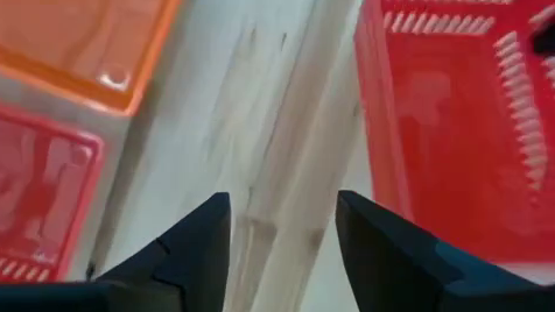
I want to know how far the spot at pixel (428, 289) is from the spot at pixel (70, 222). (in inches) A rough figure will do. 10 inches
From where this photo was taken, how far away is the spot at pixel (70, 222), in inches? A rough figure will do. 10 inches
How much farther than the spot at pixel (96, 296) is the spot at pixel (208, 222) from the camera, in inches? A rough figure will do. 2 inches
hey which is further back, the spot at pixel (508, 6) or the spot at pixel (104, 196) the spot at pixel (104, 196)
Compute the depth of the spot at pixel (454, 132) in camera coordinates. (in inches) A rough figure will do. 10 inches
Measure the straight-line distance from the spot at pixel (208, 222) to the spot at pixel (104, 196). (in inches) A rough figure will do. 8 inches
